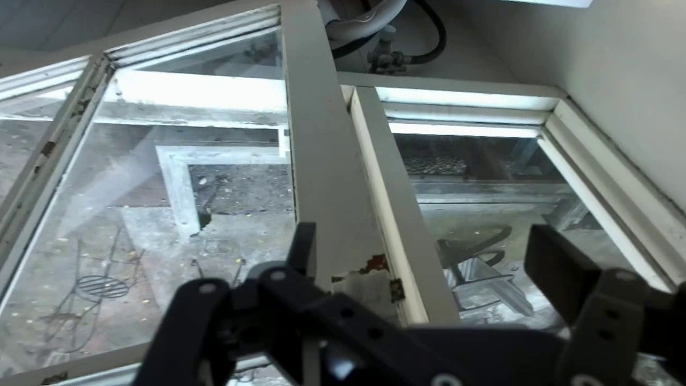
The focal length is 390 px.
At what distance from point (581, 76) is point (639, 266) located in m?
0.334

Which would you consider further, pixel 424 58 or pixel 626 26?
pixel 424 58

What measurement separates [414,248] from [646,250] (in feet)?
1.242

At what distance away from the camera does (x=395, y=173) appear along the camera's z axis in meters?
0.517

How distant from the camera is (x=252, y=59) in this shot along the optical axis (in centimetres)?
51.3

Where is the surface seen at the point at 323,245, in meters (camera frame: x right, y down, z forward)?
(-0.012, 0.028, 0.211)

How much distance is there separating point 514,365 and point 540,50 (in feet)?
2.759

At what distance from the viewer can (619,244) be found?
0.607 m

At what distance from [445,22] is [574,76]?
0.378 meters

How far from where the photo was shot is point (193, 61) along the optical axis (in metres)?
0.510

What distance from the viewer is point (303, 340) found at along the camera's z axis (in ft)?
0.315

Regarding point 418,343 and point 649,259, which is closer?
point 418,343

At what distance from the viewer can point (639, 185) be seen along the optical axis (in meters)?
0.589

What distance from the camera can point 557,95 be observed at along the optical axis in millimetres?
734

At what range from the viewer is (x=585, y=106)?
0.691m

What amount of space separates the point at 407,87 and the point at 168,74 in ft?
1.229

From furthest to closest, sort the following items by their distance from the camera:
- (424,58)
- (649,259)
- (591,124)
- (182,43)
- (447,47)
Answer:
(447,47) > (424,58) > (591,124) > (649,259) > (182,43)

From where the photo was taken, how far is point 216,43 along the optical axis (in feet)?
1.650

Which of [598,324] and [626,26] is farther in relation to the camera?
[626,26]

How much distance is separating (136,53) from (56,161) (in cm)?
20.1

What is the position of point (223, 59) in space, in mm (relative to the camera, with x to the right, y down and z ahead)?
(-159, -176, 511)

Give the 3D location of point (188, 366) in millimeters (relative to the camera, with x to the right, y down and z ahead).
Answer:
(-32, 35, 81)

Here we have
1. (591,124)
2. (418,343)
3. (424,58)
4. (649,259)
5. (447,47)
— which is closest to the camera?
(418,343)
